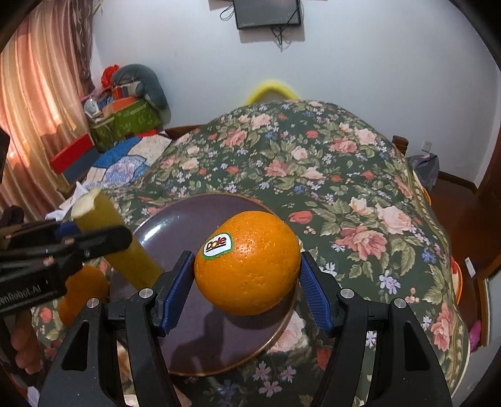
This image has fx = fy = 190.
1. What's the grasp width for the orange?
About 2.1 inches
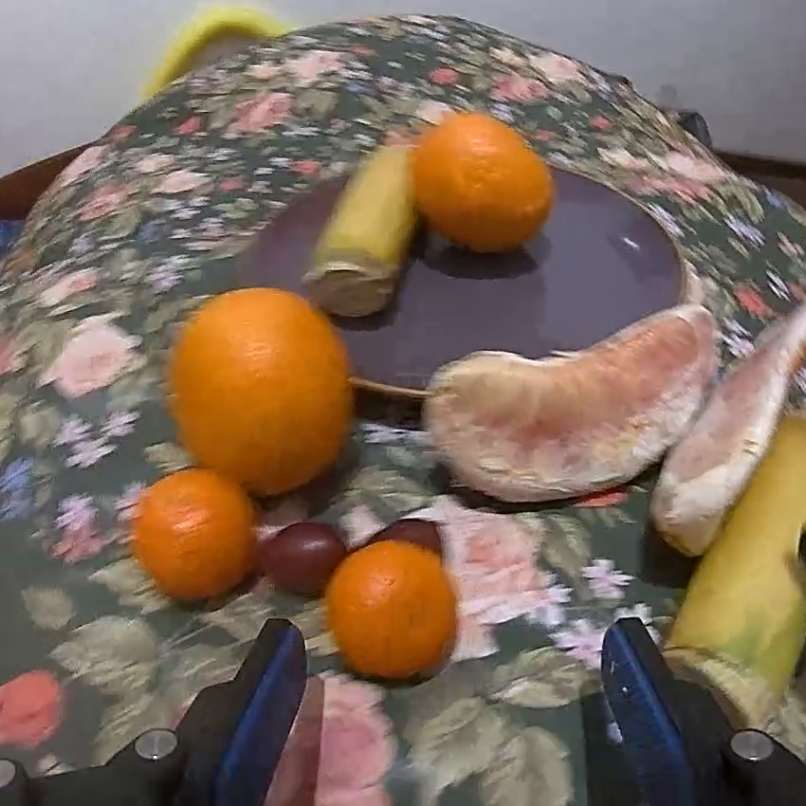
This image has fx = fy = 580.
2. What's the grasp width for the mandarin?
About 1.3 inches
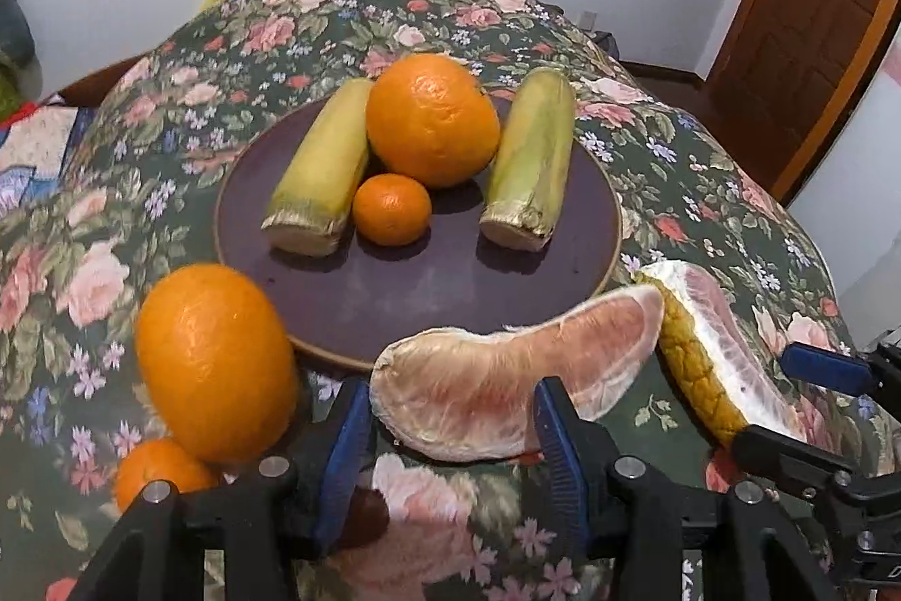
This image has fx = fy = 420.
3. What's the grasp width for the small mandarin?
About 1.3 inches
